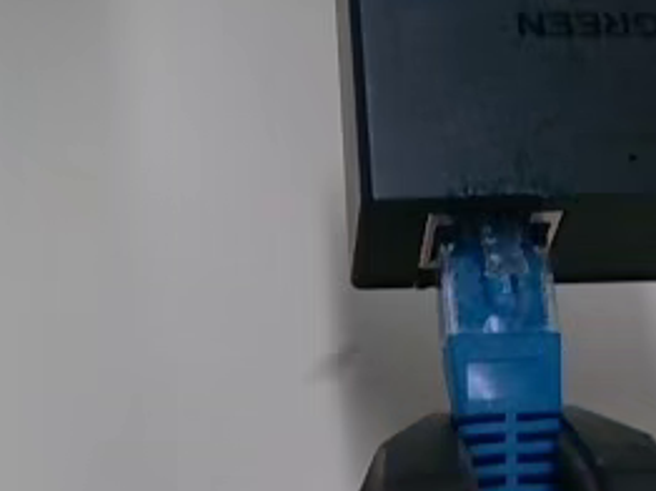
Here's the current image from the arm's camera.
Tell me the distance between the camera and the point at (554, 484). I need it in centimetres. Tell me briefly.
8.8 cm or so.
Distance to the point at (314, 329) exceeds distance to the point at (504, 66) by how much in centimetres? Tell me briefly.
by 5.0 cm
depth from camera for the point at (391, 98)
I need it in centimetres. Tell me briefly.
10.4 cm.
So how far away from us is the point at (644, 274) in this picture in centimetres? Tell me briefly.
About 11.2 cm from the camera.
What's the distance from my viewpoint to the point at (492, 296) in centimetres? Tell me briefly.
Looks like 9.9 cm.
